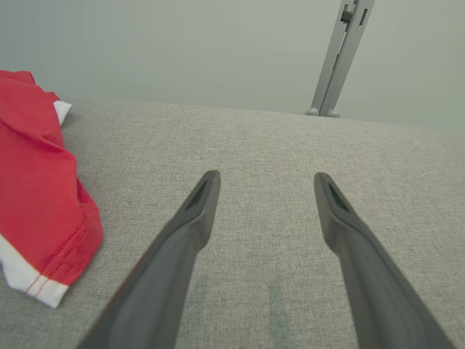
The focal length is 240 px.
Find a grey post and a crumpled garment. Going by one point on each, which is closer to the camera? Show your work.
Grey post: pixel (340, 58), depth ~ 58.9 cm
Crumpled garment: pixel (13, 184), depth ~ 14.9 cm
Comparison: 14.9 < 58.9
Closer to the camera: crumpled garment
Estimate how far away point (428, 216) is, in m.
0.21
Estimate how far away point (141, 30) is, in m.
0.51
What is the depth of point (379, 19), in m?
0.53
